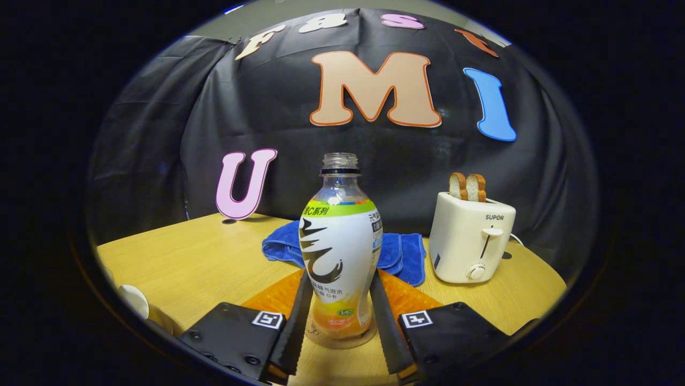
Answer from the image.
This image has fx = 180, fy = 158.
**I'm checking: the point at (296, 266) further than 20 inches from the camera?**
No

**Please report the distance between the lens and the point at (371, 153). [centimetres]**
~42.6 centimetres

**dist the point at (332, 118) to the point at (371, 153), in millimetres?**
~156 millimetres

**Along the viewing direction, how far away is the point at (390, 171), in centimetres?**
~42.4 centimetres

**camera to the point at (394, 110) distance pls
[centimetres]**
~37.2 centimetres

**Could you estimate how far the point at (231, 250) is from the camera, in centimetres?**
~33.9 centimetres

